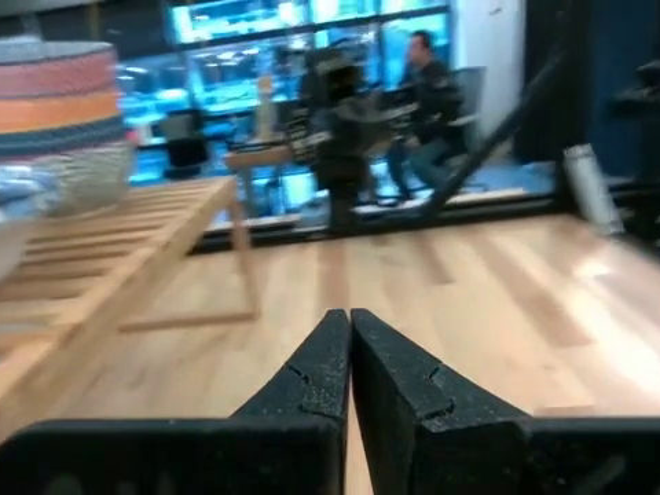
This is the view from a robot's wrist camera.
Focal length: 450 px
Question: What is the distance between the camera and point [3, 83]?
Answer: roughly 304 mm

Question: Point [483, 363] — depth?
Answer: roughly 406 mm

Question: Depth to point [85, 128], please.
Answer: roughly 332 mm

